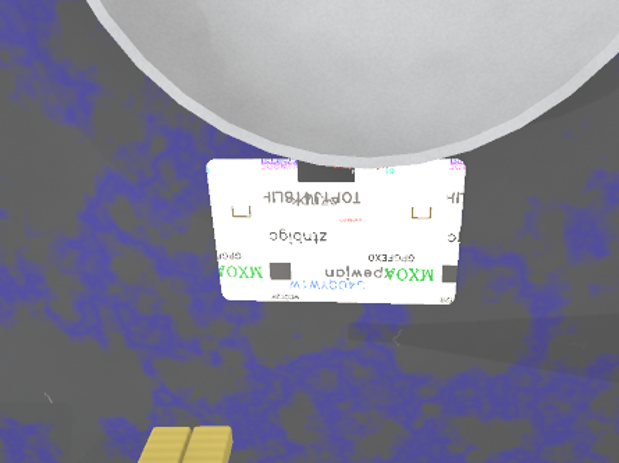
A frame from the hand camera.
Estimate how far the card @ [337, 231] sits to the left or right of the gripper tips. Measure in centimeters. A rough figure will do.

Right: 4 centimeters

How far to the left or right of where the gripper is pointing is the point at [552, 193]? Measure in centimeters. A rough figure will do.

Right: 11 centimeters

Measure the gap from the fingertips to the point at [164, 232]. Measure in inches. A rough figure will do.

About 3 inches

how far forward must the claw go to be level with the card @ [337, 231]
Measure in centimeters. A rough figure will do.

About 5 centimeters

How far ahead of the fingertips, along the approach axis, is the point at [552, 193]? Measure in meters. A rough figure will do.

About 0.04 meters

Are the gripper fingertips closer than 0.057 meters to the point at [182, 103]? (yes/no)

No

